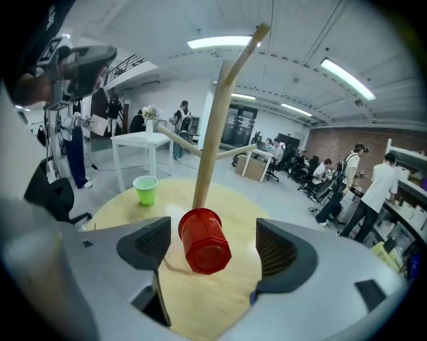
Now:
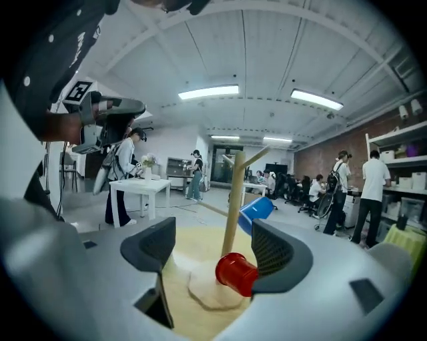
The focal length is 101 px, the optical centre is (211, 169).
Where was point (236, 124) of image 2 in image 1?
[254, 83]
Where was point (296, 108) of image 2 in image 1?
[324, 81]
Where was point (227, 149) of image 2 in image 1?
[240, 110]
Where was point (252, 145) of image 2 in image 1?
[268, 110]
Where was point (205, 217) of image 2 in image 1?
hidden
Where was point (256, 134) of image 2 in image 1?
[274, 98]
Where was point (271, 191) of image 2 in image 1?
[276, 161]
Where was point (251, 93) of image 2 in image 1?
[276, 50]
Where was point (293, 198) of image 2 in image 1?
[296, 175]
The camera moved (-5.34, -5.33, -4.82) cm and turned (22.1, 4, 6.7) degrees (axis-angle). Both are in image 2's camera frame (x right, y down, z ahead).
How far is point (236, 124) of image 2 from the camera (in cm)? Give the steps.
Same point in image 1: (254, 83)
Lens distortion: too large to triangulate
Depth by eye ≈ 384.7 cm
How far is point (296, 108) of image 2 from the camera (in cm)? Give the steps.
Same point in image 1: (324, 81)
Lens distortion: too large to triangulate
Depth by eye ≈ 200.2 cm
